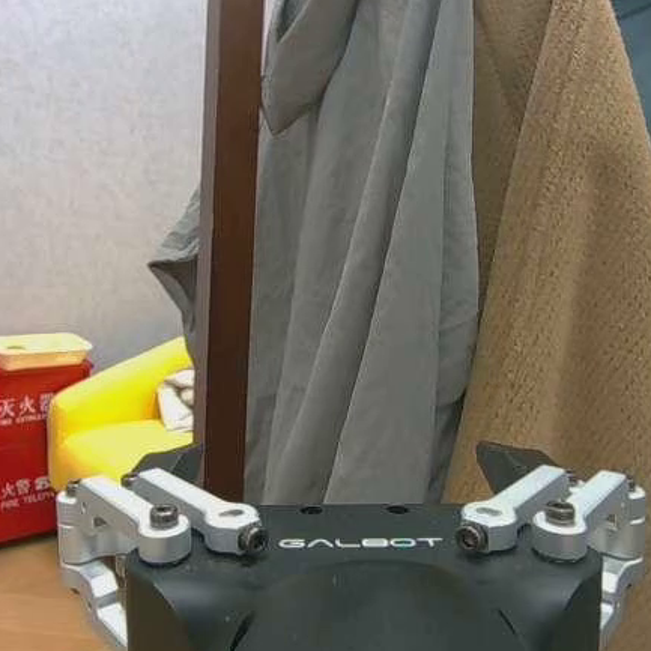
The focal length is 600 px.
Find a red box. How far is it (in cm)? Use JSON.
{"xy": [5, 486], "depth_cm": 165.5}
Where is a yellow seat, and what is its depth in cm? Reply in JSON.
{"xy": [105, 426], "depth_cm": 166.8}
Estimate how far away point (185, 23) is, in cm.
223.0
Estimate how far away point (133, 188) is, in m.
2.17
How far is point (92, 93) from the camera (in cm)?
203.9
